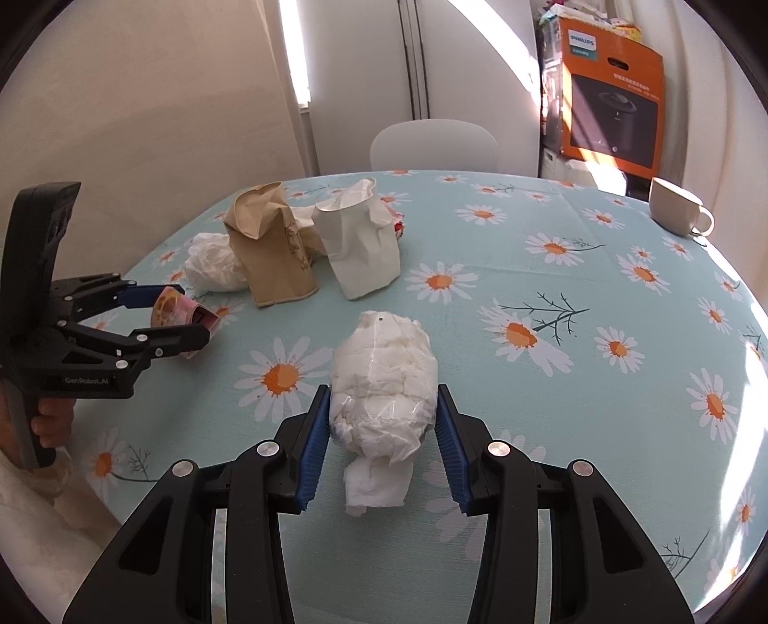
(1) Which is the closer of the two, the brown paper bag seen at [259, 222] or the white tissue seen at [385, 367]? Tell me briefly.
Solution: The white tissue, I think.
